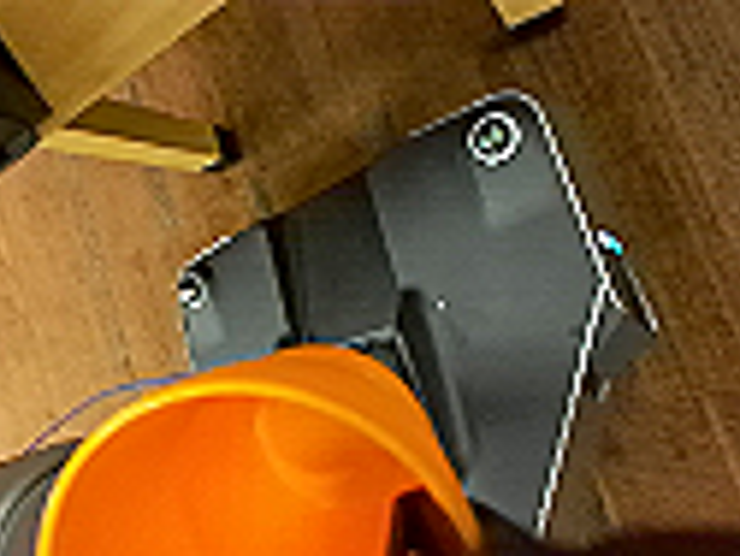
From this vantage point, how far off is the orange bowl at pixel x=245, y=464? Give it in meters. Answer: 0.161
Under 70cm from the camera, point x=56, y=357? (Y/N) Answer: N
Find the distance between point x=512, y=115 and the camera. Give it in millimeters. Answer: 593
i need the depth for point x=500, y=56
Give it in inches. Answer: 34.0
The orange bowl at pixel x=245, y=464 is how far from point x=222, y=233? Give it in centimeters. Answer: 109.1
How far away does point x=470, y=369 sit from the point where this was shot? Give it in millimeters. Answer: 611
